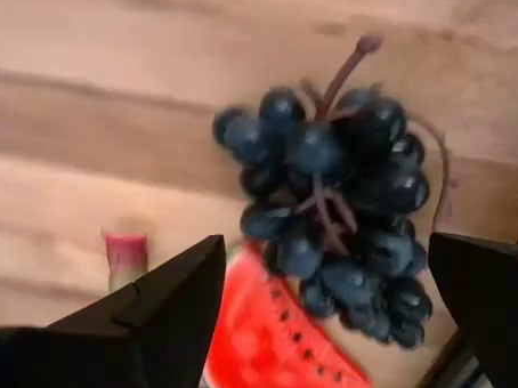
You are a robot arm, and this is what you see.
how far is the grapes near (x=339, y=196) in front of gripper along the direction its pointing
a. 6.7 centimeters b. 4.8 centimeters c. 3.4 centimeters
c

